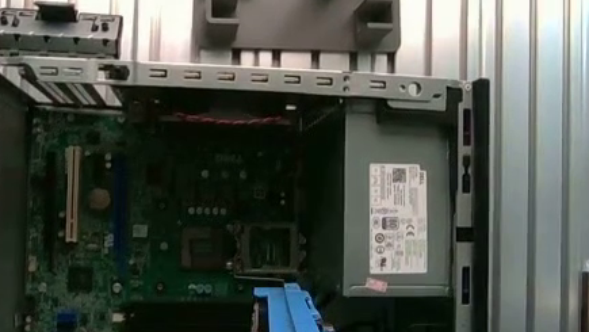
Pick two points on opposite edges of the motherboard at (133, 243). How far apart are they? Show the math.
Real span ≈ 25.0 cm
Opposite edges: (28, 240), (304, 248)
Span in pixels = √((304 − 28)² + (248 − 240)²) = 276 px
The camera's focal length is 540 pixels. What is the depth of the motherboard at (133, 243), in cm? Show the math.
Depth = focal length × real span / span in pixels = 540 × 25.0 / 276 = 48.9 cm
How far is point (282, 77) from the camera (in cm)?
35.7
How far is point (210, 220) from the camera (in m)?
0.50
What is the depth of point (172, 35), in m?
0.52
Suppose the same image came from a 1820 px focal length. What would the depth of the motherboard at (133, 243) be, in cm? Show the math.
Depth = focal length × real span / span in pixels = 1820 × 25.0 / 276 = 164.9 cm
